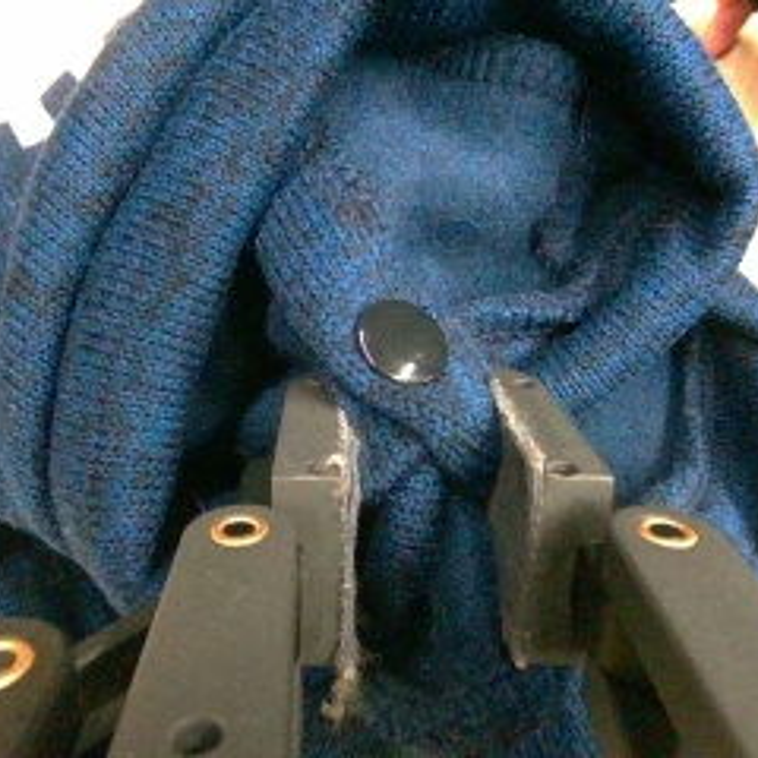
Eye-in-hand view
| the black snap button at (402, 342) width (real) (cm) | 1.2 |
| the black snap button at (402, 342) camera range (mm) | 89 |
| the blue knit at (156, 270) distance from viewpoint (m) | 0.082 |
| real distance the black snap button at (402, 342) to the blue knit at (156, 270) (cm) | 3.2 |
